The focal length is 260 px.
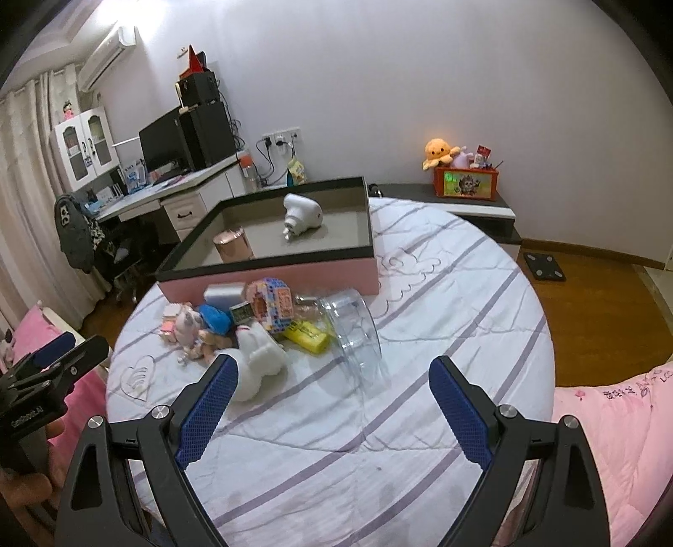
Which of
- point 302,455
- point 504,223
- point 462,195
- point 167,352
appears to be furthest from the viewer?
point 462,195

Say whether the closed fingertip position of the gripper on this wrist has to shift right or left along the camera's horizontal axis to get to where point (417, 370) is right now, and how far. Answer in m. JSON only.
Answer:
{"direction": "right", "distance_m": 0.068}

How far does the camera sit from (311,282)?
269 millimetres

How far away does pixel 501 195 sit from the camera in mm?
1208

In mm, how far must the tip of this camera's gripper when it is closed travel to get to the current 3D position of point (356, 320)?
64

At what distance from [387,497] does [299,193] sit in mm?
445

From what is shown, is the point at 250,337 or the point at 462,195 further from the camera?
the point at 462,195

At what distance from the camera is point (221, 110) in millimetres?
1133

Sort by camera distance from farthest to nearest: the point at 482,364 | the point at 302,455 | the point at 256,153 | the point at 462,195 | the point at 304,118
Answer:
the point at 256,153 > the point at 304,118 > the point at 462,195 > the point at 482,364 > the point at 302,455

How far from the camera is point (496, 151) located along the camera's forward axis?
3.479 feet

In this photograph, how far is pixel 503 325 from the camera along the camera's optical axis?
0.670 ft

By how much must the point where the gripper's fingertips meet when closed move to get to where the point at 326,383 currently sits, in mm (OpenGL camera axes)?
(-5, -41, -72)

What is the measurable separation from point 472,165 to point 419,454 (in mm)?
1331

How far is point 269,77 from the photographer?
106.5cm

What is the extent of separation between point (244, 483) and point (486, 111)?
1590 mm

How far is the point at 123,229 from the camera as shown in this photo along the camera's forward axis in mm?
1412

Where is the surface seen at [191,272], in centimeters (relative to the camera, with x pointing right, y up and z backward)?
(-16.7, 2.0, -27.7)

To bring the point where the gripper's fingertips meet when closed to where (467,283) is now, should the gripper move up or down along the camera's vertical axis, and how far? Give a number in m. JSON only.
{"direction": "up", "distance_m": 0.042}

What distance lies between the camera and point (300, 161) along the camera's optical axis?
1.398 m

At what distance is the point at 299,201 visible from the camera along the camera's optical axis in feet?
1.214

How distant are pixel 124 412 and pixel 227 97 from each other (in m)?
1.679

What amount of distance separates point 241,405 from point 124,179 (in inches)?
101.95

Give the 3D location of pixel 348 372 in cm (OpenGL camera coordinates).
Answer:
(1.4, -6.8, -20.6)

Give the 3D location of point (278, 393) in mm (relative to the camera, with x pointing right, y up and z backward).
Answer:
(-44, -87, -200)

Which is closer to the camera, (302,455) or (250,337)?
(302,455)

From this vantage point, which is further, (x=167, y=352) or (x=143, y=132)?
(x=143, y=132)

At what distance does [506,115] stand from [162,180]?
7.023 feet
